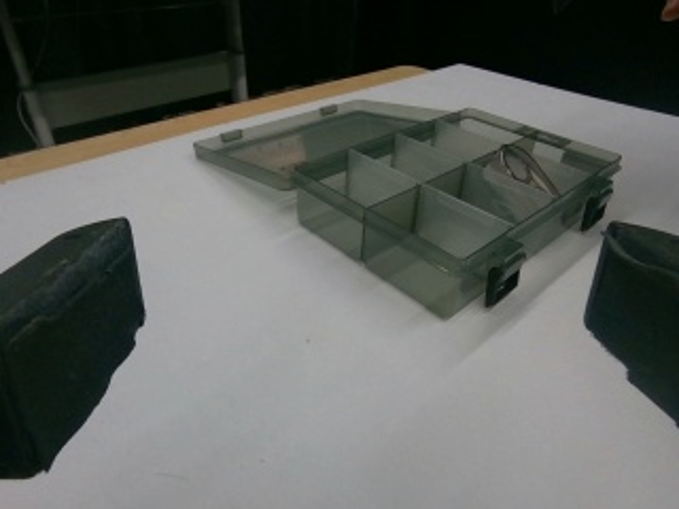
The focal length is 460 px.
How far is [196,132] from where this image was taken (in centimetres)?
43.9

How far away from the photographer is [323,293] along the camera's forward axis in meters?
0.261

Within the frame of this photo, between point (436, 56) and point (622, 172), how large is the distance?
1066 millimetres

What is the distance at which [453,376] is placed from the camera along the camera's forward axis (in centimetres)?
21.6

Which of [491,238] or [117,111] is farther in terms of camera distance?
[117,111]

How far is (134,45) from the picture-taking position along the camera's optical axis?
1.516 metres

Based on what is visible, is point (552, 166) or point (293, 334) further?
point (552, 166)

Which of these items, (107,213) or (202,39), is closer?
(107,213)

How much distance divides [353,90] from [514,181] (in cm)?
36.6

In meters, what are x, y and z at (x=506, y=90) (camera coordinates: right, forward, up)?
(0.213, 0.591, 0.211)

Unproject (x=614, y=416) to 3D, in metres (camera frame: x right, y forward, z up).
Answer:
(0.119, 0.201, -0.071)

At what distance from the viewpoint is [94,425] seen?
0.187m

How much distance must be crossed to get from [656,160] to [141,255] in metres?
0.452

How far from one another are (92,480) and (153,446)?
0.023 metres

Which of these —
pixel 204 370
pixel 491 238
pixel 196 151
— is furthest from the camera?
pixel 196 151

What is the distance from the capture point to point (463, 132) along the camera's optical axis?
0.355 m

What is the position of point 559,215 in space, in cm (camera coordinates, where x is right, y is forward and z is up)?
(13.4, 28.4, 2.4)

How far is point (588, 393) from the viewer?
21.0cm

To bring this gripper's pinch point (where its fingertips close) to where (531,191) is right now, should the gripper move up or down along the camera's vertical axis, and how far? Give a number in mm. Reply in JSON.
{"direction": "up", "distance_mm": 34}

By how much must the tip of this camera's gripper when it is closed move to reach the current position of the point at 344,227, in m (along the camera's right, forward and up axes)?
(0.000, 0.175, 0.012)

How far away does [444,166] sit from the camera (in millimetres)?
323

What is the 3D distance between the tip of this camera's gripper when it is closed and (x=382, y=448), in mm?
114

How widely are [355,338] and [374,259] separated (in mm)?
57

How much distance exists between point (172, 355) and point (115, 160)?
0.786 ft

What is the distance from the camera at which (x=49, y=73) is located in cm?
144.7

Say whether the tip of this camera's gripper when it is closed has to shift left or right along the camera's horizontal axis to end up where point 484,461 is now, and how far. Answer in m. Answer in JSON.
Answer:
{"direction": "right", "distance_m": 0.055}

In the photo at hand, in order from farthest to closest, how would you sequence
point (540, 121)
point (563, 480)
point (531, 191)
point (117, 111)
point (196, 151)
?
point (117, 111) > point (540, 121) > point (196, 151) > point (531, 191) > point (563, 480)
